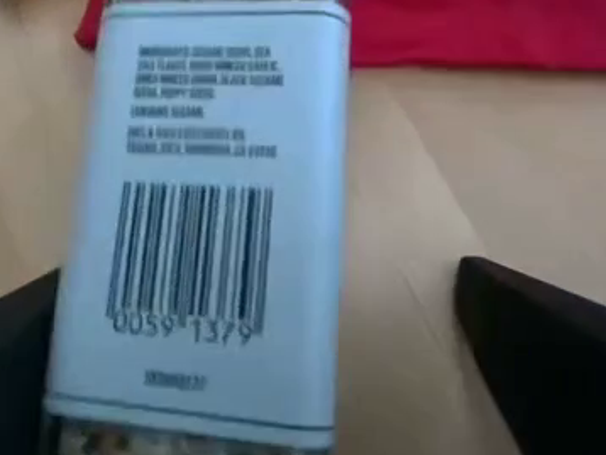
**Question:** Looking at the image, is the white label seen at (195,203) situated on the gripper's left or right?
**Answer:** left

**Question:** Determine, in the wrist camera frame, whether the TCP must shift up or down to point straight at the white label seen at (195,203).
**Answer:** up

